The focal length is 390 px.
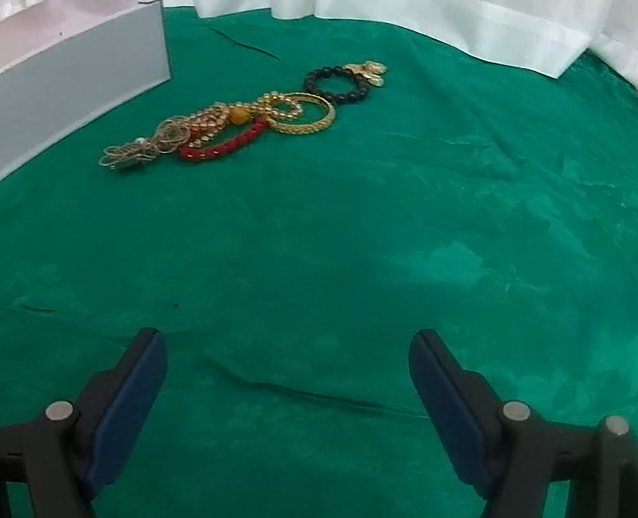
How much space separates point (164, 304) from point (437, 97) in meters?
0.338

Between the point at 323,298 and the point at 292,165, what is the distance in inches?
4.73

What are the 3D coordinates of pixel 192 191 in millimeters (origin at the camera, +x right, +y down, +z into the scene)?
(-90, -47, 261)

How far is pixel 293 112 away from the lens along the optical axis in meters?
0.331

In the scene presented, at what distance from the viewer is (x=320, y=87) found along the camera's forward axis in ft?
1.217

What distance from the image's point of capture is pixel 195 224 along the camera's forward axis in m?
0.242

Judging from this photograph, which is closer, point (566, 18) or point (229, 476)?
point (229, 476)

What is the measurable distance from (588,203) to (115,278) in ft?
1.270

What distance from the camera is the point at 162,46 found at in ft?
1.126

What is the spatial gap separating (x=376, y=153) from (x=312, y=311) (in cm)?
15.7

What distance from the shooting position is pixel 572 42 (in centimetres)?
42.6

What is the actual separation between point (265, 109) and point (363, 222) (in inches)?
5.91

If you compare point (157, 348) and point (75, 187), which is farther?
point (75, 187)

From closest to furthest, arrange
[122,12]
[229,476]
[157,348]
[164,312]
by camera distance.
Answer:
[157,348] < [229,476] < [164,312] < [122,12]

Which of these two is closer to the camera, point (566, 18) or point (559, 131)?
point (559, 131)

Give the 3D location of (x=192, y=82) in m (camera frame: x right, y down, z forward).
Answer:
(-0.135, -0.188, 0.363)

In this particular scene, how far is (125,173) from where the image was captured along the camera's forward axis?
269 millimetres

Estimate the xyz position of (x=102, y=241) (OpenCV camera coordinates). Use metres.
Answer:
(-0.143, -0.009, 0.225)

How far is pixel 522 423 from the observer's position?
70 mm

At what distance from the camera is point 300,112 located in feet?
1.088

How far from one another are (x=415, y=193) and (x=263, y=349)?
0.161 meters

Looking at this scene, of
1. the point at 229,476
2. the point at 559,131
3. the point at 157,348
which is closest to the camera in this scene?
the point at 157,348

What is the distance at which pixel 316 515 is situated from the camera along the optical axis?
0.145 m
